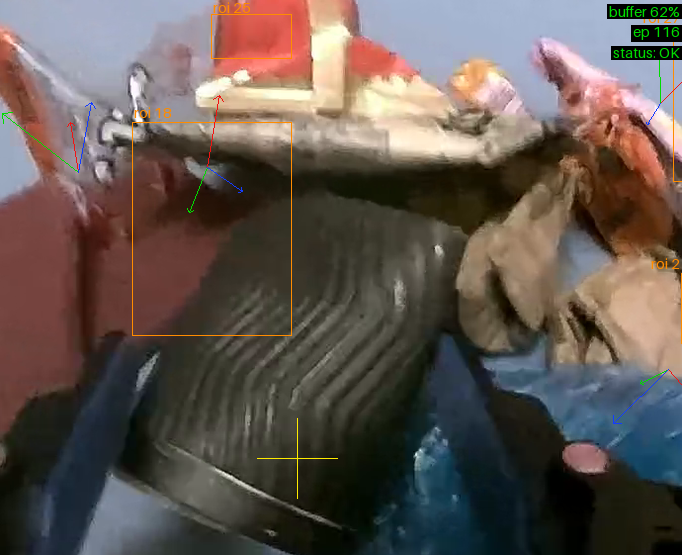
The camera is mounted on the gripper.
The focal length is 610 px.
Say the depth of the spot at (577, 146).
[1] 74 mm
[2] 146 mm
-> [2] 146 mm
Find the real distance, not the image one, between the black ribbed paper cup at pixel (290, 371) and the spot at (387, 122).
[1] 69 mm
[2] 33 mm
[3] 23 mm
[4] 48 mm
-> [1] 69 mm
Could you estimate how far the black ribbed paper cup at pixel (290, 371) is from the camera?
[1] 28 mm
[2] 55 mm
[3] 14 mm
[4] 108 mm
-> [4] 108 mm
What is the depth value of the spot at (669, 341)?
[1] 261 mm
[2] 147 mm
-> [2] 147 mm
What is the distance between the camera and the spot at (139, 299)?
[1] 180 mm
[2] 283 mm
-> [1] 180 mm
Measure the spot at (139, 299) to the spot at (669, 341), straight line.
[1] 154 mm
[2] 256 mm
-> [1] 154 mm
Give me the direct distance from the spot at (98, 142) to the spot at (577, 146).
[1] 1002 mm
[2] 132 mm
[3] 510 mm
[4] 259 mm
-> [2] 132 mm
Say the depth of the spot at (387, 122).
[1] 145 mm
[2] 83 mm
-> [1] 145 mm
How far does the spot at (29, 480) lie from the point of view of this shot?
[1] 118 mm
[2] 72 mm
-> [2] 72 mm
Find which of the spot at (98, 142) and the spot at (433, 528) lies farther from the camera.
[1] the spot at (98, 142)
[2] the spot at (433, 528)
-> [1] the spot at (98, 142)
